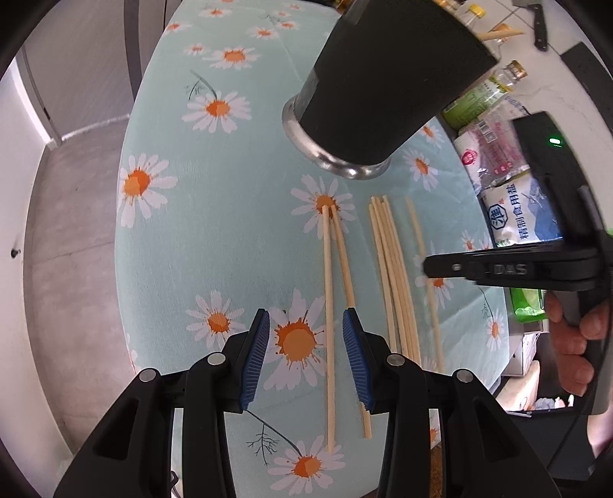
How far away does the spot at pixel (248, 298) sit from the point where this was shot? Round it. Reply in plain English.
From where the picture was taken, the spot at pixel (248, 298) is about 15 cm away.
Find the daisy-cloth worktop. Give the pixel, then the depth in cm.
(215, 215), 15 cm
